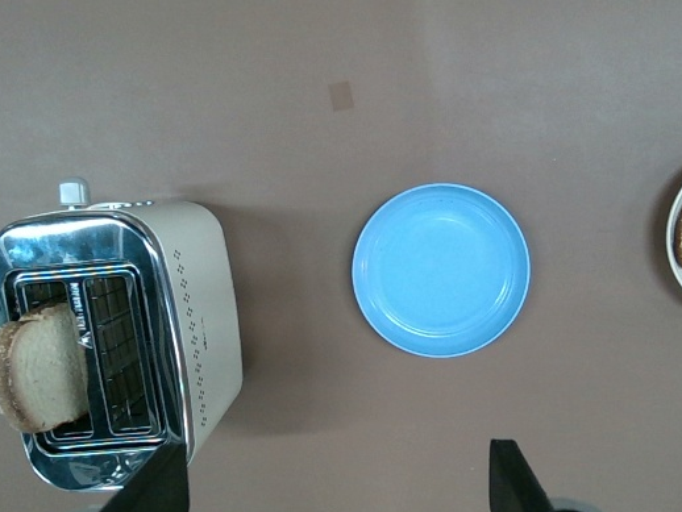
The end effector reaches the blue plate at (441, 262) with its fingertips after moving 8.7 cm right, 2.0 cm up and 42.4 cm forward.
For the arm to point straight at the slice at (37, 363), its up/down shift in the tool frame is 4.3 cm down.
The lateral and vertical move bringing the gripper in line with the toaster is 18.2 cm left and 2.9 cm up.
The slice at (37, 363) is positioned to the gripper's left.
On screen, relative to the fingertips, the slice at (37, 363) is higher.
